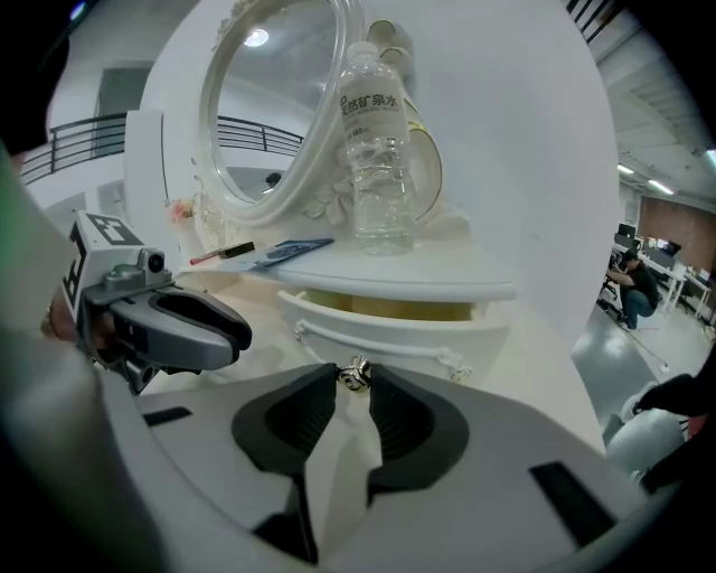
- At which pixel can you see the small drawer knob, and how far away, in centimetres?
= (x=356, y=376), 10 cm
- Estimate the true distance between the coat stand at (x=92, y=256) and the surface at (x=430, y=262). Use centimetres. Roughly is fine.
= no coat stand visible
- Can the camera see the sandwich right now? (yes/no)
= no
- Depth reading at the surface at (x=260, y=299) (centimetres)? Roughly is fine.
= 31
